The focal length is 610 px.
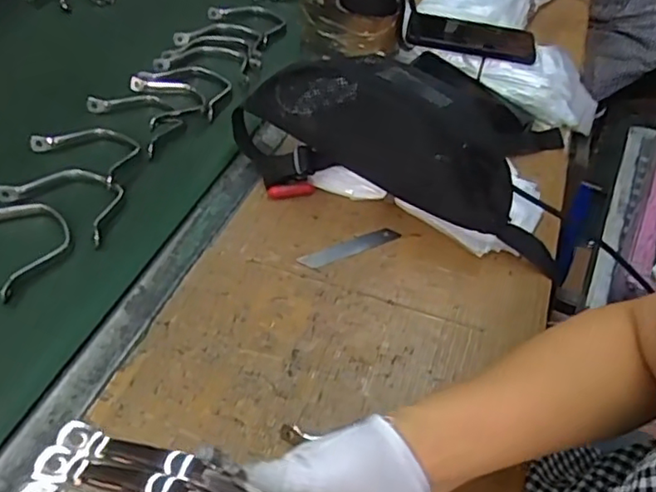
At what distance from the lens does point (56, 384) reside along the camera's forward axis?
466 mm

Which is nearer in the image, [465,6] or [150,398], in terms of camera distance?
[150,398]

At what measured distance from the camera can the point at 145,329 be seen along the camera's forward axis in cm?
50.7

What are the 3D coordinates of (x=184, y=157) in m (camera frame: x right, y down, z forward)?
(-0.160, -0.100, 0.689)

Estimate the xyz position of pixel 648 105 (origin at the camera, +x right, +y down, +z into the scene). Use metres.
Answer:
(0.658, -0.287, 1.218)

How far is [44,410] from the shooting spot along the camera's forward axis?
45.1cm

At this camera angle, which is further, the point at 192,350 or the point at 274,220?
the point at 274,220

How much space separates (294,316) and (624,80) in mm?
895

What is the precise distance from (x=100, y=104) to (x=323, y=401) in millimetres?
460

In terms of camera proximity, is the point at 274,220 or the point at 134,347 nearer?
the point at 134,347

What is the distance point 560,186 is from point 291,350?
0.406 metres

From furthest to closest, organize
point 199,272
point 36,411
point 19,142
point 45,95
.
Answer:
point 45,95
point 19,142
point 199,272
point 36,411

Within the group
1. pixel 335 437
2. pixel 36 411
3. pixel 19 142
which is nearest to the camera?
pixel 335 437

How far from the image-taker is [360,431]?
0.353 metres

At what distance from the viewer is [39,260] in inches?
21.35

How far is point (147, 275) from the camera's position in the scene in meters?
0.549

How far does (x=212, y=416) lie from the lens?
45.6 cm

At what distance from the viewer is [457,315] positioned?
0.530m

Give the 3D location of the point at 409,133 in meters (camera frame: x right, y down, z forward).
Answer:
(0.075, -0.103, 0.551)

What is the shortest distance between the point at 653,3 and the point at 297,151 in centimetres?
86.7

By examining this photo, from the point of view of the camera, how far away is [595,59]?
109.5cm

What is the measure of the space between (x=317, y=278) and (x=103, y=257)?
0.641 feet

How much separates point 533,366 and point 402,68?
359mm
